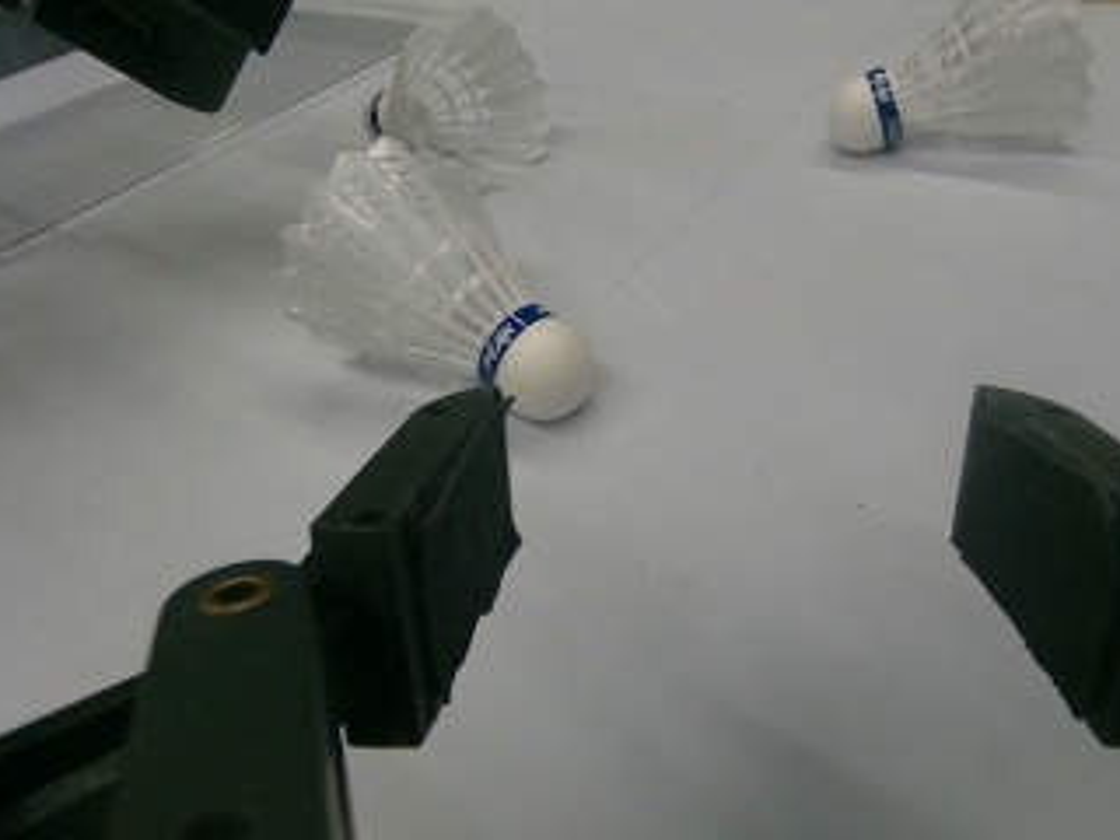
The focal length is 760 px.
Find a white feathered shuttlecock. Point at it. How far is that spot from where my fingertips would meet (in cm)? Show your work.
Where the fingertips would meet: pixel (734, 464), depth ≈ 11.2 cm
White feathered shuttlecock: pixel (460, 106), depth ≈ 30.1 cm
Ahead = object depth − fingertip depth = 30.1 − 11.2 = 18.9 cm
Right of the fingertips ≈ -9.4 cm
Down from the fingertips ≈ -13.1 cm
Total distance = √(ahead² + right² + down²) = √(18.9² + (-9.4)² + (-13.1)²) = 24.8 cm
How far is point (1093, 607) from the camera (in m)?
0.074
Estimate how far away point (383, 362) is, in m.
0.222
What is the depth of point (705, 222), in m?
0.258
